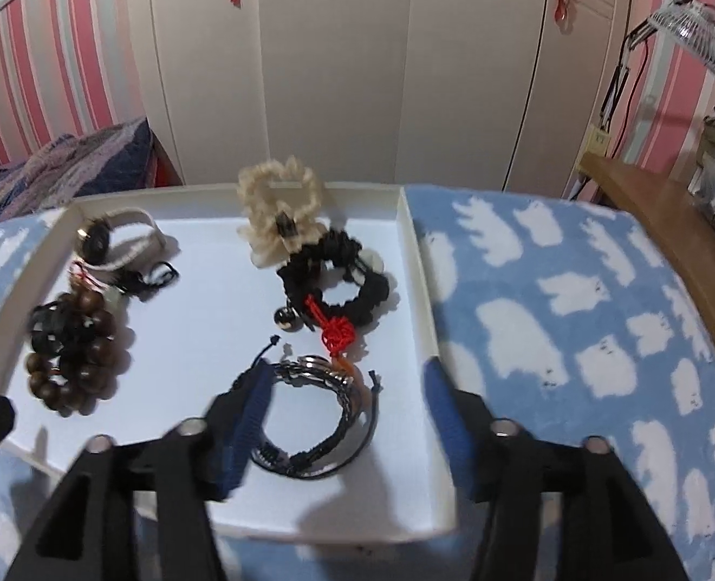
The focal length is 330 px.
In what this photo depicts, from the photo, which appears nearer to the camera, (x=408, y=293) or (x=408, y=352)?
(x=408, y=352)

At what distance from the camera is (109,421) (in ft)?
0.501

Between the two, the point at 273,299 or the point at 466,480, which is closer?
the point at 466,480

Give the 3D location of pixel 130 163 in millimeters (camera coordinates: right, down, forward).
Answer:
(-660, -366, 755)

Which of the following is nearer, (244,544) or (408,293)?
(244,544)

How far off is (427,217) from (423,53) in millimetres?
755

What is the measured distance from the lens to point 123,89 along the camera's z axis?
1.123 m

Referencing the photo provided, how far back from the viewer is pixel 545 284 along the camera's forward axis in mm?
241

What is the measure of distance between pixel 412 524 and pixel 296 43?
0.979m

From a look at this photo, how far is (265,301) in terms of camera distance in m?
0.220

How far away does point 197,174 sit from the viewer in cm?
97.2

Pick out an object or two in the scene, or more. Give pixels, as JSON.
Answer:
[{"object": "cream flower band", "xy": [281, 213]}, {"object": "black cord bracelet", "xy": [319, 424]}]

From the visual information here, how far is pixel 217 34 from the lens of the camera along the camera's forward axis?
2.108 ft

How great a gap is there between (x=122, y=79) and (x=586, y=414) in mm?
1943

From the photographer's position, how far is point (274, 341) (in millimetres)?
189

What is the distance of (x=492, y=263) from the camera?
25.4 cm

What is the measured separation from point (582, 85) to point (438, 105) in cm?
53.9

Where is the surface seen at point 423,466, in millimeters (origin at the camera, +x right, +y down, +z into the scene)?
(36, 94, 158)
